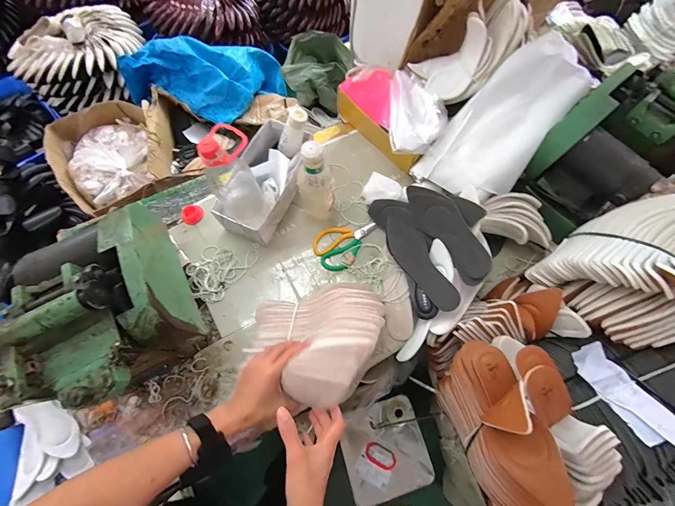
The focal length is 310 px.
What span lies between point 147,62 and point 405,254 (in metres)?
1.28

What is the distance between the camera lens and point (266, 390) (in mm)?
458

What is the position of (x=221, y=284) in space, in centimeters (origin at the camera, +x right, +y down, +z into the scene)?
(-25.8, 7.0, 68.5)

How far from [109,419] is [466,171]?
0.88m

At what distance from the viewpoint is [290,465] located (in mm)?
360

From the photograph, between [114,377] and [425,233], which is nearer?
[114,377]

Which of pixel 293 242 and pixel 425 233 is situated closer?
pixel 425 233

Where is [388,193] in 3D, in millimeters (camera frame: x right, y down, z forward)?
(122, -144, 737)

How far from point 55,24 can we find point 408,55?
1535 millimetres

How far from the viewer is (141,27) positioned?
58.56 inches

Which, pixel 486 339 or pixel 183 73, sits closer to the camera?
pixel 486 339

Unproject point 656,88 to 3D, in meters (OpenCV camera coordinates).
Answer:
(0.591, -0.305, 0.568)

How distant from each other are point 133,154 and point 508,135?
126.7 cm

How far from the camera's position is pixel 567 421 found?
44.7cm

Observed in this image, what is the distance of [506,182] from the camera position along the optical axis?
665 millimetres

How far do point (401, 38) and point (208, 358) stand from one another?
3.052ft

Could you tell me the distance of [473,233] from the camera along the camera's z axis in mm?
607

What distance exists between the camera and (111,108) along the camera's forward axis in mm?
1220

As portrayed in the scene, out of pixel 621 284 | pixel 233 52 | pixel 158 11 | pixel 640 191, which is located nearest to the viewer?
pixel 621 284

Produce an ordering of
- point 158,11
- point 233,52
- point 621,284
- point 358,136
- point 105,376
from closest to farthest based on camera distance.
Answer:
point 105,376
point 621,284
point 358,136
point 233,52
point 158,11

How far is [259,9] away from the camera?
149.6 cm

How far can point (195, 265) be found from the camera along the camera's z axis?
705 mm

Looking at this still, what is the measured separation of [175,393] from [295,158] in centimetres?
55.6
